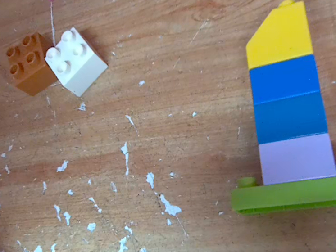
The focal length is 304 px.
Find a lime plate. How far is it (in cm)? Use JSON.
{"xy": [306, 194], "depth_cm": 13.8}
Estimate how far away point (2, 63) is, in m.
0.273
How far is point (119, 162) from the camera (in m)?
0.211
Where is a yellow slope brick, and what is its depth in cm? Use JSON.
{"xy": [280, 38], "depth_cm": 15.8}
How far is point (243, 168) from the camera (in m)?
0.182
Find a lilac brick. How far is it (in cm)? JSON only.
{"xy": [297, 157], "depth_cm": 14.3}
